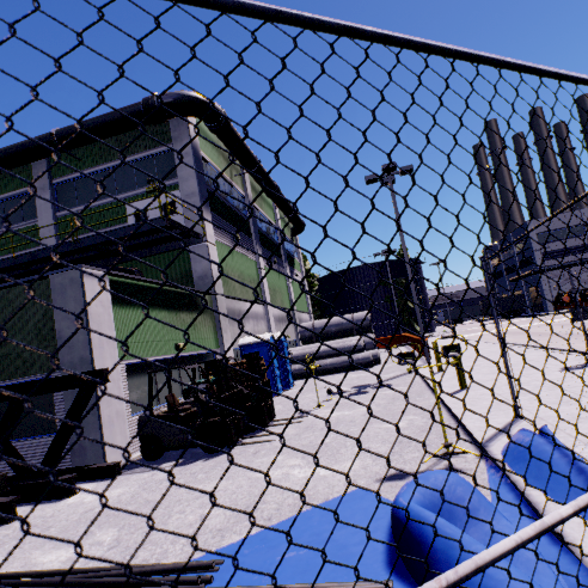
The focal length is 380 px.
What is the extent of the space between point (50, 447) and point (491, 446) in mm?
9511

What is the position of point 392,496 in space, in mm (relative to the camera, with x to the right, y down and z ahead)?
(1327, 2721, 5035)

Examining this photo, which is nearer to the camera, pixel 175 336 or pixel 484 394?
pixel 484 394

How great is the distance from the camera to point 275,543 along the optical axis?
4260mm

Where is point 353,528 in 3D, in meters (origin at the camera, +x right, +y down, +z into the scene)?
(0.67, 2.67, 4.25)

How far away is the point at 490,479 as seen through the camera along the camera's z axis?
492cm

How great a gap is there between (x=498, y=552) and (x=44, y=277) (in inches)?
451

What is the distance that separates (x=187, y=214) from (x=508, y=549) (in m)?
18.5

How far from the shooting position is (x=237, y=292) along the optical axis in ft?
68.3

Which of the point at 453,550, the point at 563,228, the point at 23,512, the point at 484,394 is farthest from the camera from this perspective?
the point at 563,228

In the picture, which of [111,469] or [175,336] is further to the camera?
[175,336]

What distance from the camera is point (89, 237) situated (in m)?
15.5

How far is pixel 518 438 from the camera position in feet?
17.5

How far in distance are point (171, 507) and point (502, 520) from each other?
4.91 metres

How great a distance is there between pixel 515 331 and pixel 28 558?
116ft

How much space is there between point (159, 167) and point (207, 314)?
800 centimetres

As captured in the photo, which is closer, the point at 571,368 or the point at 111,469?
the point at 111,469

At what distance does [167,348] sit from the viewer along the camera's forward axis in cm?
1312

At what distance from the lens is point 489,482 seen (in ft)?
16.0

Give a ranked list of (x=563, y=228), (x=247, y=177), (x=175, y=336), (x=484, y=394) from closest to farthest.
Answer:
1. (x=484, y=394)
2. (x=175, y=336)
3. (x=247, y=177)
4. (x=563, y=228)

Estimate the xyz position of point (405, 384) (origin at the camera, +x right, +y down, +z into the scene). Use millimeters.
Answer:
(4226, 3412, 14261)

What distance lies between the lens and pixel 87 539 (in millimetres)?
5485

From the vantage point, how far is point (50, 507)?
24.0 feet
